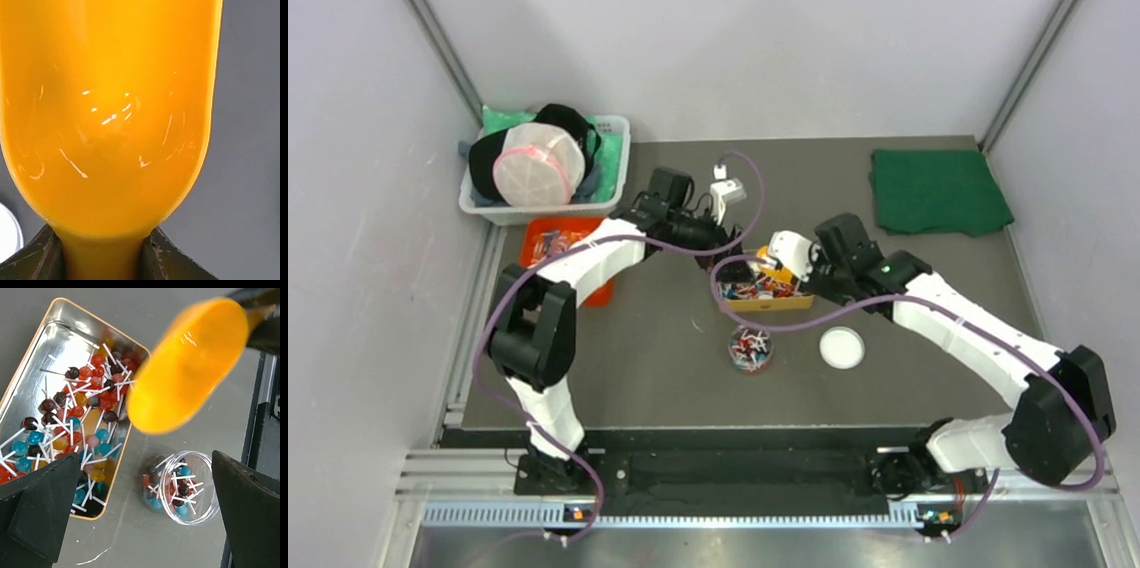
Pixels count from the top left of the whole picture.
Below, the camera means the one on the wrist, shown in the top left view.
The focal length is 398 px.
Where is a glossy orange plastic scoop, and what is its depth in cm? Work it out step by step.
Pixel: (104, 74)
Opposite edges: (6, 164), (202, 164)
Span in the image = 202 - 6 = 196 px
True span ~ 5.5 cm
Distance = focal length * true span / span in the image = 398 * 5.5 / 196 = 11.2 cm
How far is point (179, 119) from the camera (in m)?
0.111
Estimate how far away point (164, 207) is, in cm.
11.3
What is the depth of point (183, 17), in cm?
10.6
